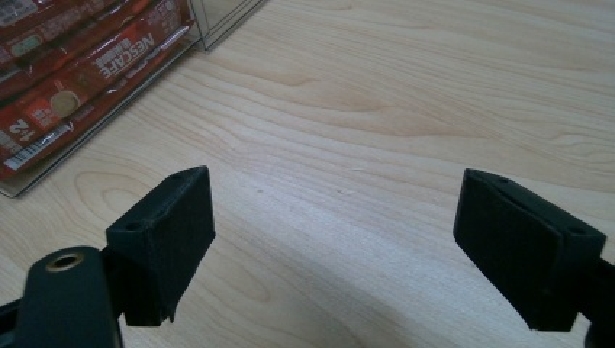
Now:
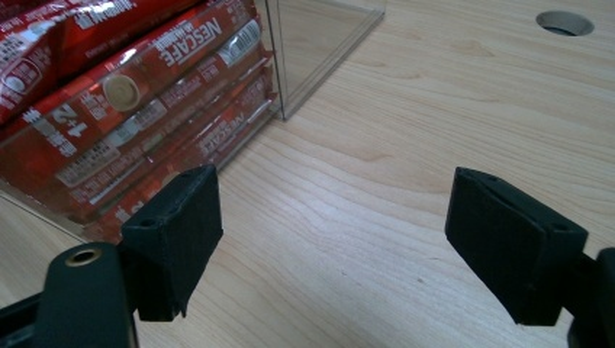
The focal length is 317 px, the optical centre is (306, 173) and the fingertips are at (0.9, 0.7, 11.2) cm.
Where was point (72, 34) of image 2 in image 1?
out of view
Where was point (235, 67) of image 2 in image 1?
out of view
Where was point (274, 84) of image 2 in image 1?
[190, 9]
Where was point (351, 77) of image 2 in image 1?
[281, 10]
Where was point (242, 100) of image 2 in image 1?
[148, 18]
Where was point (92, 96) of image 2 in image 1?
out of view
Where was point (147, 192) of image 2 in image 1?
[30, 110]
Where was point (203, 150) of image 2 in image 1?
[103, 70]
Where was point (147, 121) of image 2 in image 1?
[10, 15]
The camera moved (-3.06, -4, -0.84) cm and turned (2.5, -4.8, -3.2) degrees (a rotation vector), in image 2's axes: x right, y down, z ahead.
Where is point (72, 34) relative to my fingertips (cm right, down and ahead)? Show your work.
Match in image 1: out of view, so can't triangulate
Depth ≈ 12.4 cm
Right of the camera ≈ -9.3 cm
Down from the camera ≈ -5.5 cm
From the fingertips = (right, down, depth) - fingertips = (-9.3, -5.5, 12.4) - (0.9, 0.7, 11.2) = (-10.2, -6.2, 1.2) cm
Between the fingers? no
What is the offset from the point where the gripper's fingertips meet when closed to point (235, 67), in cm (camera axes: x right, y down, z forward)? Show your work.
Match in image 1: out of view, so can't triangulate
Depth ≈ 18.4 cm
Right of the camera = (x - centre x) * depth / focal length = (235 - 306) * 18.4 / 317 = -4.1 cm
Down from the camera = (y - centre y) * depth / focal length = (67 - 173) * 18.4 / 317 = -6.2 cm
From the fingertips = (right, down, depth) - fingertips = (-4.1, -6.2, 18.4) - (0.9, 0.7, 11.2) = (-5.0, -6.9, 7.2) cm
Between the fingers? no
